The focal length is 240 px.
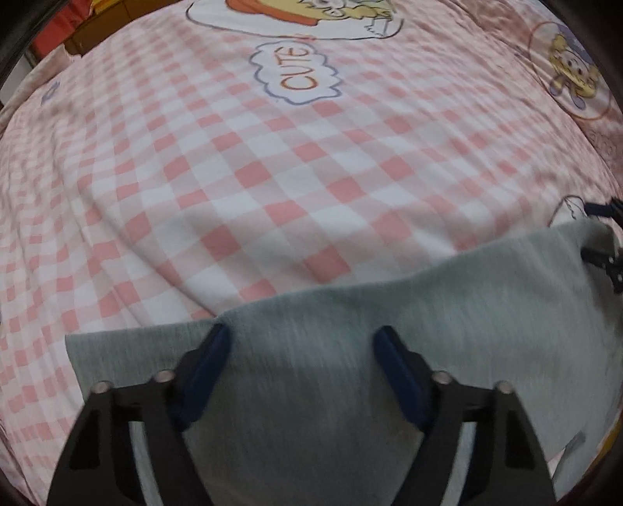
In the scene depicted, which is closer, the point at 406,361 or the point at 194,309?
the point at 406,361

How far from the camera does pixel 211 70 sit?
0.537 ft

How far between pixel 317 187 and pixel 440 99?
167 mm

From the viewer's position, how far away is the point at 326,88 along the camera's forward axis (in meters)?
0.150

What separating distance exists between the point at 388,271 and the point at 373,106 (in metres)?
0.128

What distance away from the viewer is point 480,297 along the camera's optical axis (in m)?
0.096

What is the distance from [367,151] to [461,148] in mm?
78

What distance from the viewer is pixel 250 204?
0.111 meters

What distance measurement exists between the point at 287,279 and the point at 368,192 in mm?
60

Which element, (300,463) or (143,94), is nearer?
(300,463)

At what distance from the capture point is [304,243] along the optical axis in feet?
0.346

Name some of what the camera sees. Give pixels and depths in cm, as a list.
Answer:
- pink-and-white checked bedsheet [272, 194]: 11.4 cm

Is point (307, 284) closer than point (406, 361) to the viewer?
No

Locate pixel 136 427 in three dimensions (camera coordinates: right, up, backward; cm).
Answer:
(-8.6, -8.4, -8.0)

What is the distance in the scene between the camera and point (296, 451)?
8.0cm

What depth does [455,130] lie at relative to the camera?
135mm

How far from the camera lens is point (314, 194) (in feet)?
0.372

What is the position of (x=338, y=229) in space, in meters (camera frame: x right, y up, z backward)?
(0.016, 0.017, -0.106)
